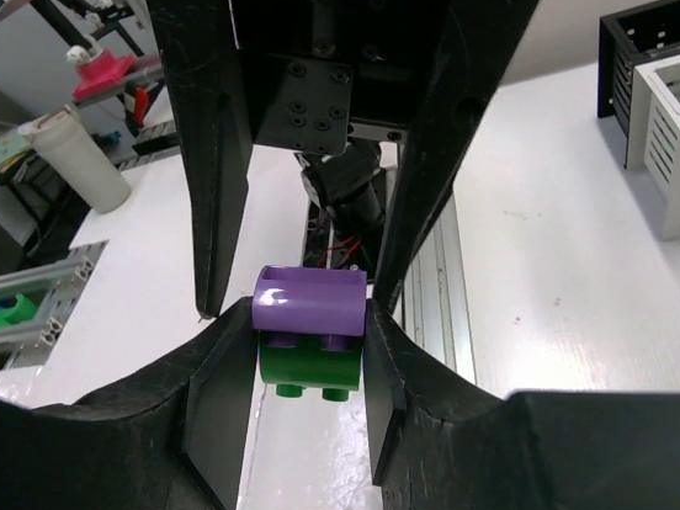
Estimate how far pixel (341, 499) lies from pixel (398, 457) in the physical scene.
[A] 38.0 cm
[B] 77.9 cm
[A]
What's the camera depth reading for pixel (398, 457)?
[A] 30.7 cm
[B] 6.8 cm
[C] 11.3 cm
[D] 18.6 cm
[B]
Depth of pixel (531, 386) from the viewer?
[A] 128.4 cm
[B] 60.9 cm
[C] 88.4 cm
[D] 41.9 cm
[D]
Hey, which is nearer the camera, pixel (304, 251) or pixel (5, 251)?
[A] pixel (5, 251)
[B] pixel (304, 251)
[B]
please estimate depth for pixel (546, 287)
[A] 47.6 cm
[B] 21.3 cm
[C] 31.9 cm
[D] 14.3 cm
[A]
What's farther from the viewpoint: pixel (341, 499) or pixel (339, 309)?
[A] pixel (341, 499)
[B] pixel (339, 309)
[A]
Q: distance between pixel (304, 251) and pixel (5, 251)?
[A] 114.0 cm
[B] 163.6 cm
[B]
